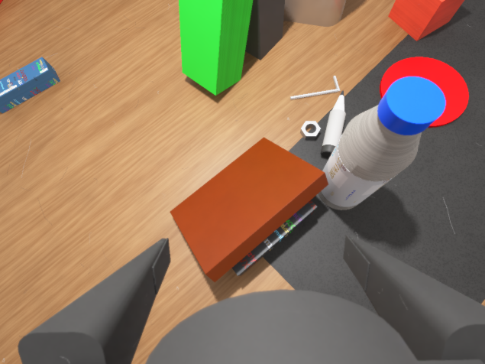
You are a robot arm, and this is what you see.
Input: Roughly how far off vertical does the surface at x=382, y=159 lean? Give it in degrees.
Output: 21
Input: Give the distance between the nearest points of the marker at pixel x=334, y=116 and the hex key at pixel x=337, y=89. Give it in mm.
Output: 7
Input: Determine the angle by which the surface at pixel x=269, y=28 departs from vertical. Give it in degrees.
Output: 0
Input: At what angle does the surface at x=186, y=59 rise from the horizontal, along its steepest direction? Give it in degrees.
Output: 70
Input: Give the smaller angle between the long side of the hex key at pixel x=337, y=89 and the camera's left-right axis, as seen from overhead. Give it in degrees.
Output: 8
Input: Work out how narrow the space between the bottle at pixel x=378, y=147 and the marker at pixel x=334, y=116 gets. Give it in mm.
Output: 8
